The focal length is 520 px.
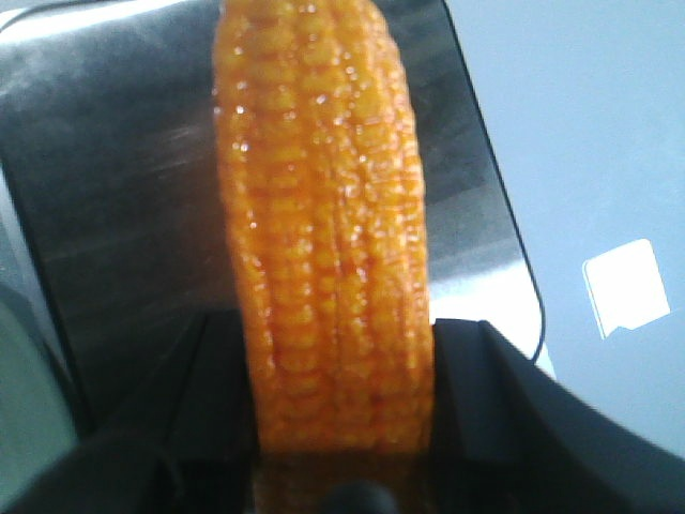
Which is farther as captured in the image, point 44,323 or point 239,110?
point 44,323

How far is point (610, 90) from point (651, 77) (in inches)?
1.15

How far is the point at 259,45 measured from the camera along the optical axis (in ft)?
0.292

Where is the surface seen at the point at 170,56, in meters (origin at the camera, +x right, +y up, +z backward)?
(-0.046, 0.047, -0.141)

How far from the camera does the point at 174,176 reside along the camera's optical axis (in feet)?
0.454

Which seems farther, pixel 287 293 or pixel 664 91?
pixel 664 91

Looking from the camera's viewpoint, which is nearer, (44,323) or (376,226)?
(376,226)

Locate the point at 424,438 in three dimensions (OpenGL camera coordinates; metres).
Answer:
(0.014, -0.036, -0.093)

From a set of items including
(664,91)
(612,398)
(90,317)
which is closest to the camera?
(90,317)

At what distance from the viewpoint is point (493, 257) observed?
17.2 centimetres

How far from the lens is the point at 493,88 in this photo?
227 mm

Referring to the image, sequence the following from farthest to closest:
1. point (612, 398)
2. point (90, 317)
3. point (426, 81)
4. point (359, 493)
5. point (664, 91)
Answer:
point (664, 91) → point (612, 398) → point (426, 81) → point (90, 317) → point (359, 493)

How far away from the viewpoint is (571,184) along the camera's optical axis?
237mm

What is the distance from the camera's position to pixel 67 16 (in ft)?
0.438

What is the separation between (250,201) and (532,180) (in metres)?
0.172

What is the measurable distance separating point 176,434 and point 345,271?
3.6 centimetres

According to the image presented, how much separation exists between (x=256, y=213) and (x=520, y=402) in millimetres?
52

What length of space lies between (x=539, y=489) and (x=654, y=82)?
0.252 metres

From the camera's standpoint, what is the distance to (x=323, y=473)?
3.59 inches

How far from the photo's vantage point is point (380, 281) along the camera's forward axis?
0.296 feet

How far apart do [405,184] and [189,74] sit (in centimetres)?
8.0

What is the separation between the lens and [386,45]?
96 mm

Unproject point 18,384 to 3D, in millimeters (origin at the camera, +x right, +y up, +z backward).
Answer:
(-82, -38, -133)
